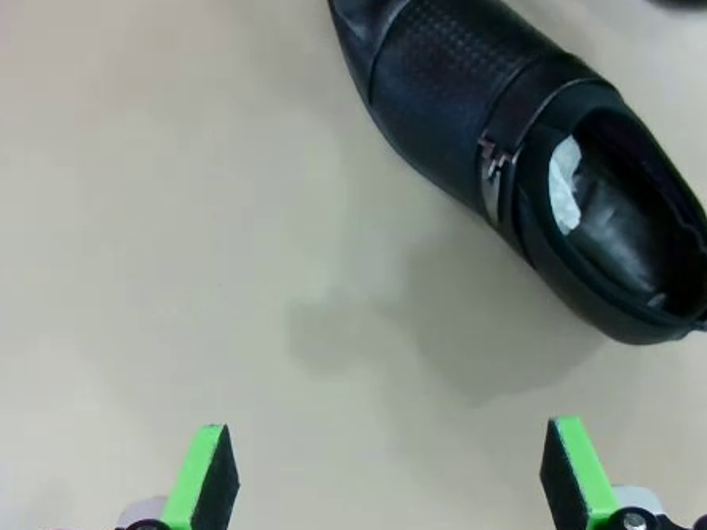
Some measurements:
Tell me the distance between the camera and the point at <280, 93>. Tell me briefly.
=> Approximately 31.8 centimetres.
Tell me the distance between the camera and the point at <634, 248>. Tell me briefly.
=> Approximately 26.6 centimetres.
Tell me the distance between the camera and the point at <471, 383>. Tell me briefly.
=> Approximately 31.8 centimetres.
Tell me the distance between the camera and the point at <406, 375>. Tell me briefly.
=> Approximately 31.9 centimetres.
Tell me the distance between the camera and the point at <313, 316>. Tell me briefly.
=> Approximately 32.0 centimetres.
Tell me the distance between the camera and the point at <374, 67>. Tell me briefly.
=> Approximately 28.7 centimetres.
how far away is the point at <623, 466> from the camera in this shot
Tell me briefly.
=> It's about 31.6 centimetres away.
